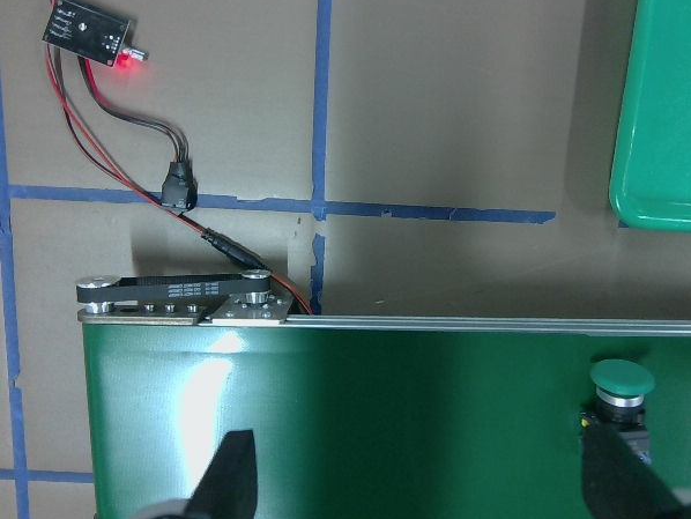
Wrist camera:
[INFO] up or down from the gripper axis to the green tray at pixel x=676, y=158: up
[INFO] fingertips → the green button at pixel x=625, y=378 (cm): 25
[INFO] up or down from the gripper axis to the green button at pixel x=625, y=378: down
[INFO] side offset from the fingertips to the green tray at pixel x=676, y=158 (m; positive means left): -0.22
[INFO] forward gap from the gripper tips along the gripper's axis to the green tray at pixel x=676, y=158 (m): 0.27
